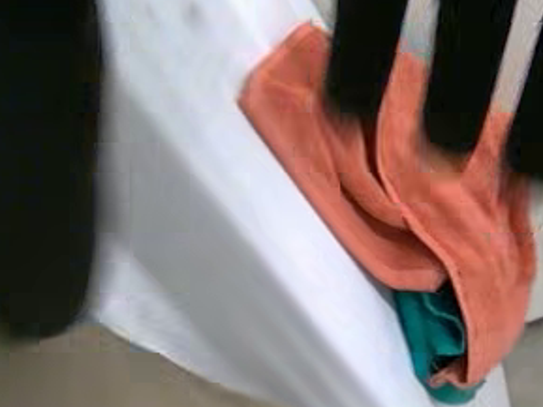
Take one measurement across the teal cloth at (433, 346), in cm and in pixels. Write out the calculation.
True size ≈ 4.1 cm
Edge pixels: (410, 354), (465, 336)
Apparent size = √((465 - 410)² + (354 - 336)²) = 58 px
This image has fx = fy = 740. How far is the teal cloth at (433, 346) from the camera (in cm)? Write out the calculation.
Distance from the camera = focal length · true size / apparent size = 740 · 4.1 / 58 = 52.3 cm
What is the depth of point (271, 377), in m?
0.33
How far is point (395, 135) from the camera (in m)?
0.49
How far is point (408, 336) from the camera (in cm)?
52.6
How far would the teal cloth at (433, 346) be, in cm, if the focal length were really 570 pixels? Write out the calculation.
Distance from the camera = focal length · true size / apparent size = 570 · 4.1 / 58 = 40.3 cm
